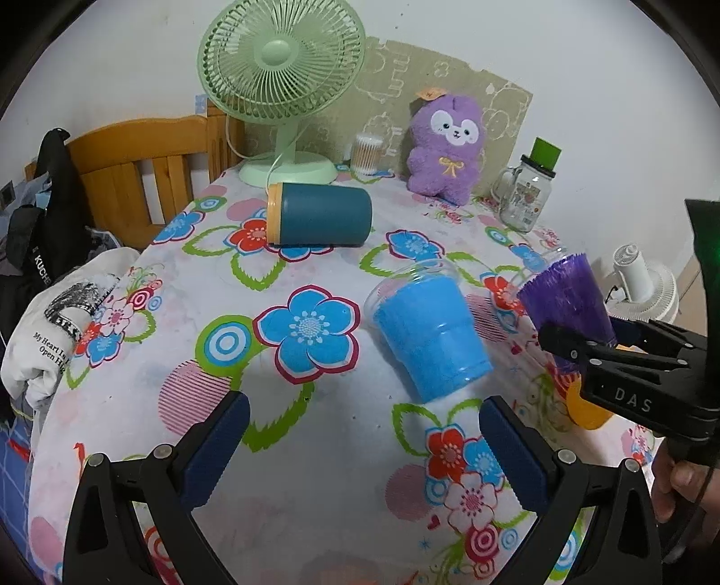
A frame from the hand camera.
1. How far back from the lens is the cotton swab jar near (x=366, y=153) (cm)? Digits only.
45.3
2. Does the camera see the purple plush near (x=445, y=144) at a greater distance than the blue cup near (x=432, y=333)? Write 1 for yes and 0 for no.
1
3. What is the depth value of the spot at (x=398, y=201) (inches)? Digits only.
16.4
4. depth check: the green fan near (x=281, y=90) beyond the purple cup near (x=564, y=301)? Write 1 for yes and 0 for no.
1
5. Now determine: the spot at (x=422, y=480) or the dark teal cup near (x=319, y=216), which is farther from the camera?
dark teal cup near (x=319, y=216)
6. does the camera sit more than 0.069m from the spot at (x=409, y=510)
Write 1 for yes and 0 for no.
1
